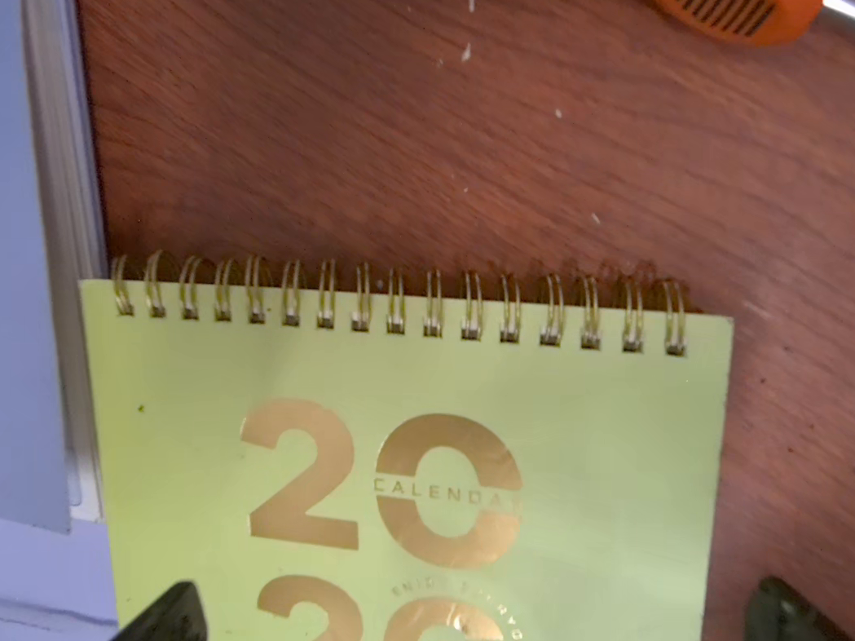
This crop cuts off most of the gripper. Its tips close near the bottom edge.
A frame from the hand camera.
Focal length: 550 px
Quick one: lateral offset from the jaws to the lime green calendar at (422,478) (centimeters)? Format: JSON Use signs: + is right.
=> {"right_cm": -1.5}
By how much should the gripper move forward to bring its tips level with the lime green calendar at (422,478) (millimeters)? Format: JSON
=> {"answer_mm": 32}
